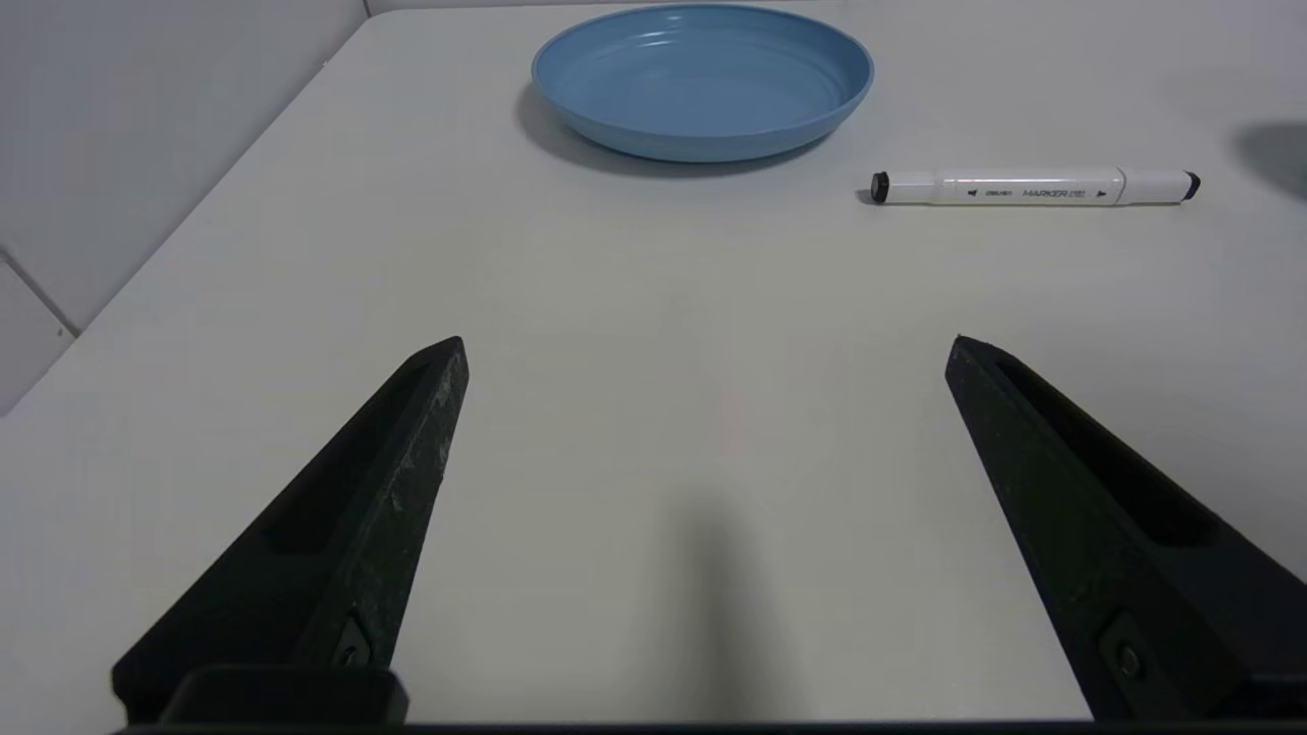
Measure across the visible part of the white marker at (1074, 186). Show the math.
True span ≈ 15.3 cm
Opposite edges: (871, 186), (1198, 186)
Span in the image = 1198 − 871 = 327 px
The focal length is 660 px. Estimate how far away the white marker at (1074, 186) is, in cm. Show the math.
Distance = focal length × true span / span in the image = 660 × 15.3 / 327 = 30.9 cm
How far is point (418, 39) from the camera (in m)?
0.510
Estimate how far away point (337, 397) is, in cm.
24.5
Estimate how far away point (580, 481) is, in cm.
21.4
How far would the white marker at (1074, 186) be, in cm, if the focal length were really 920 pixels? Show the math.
Distance = focal length × true span / span in the image = 920 × 15.3 / 327 = 43.0 cm
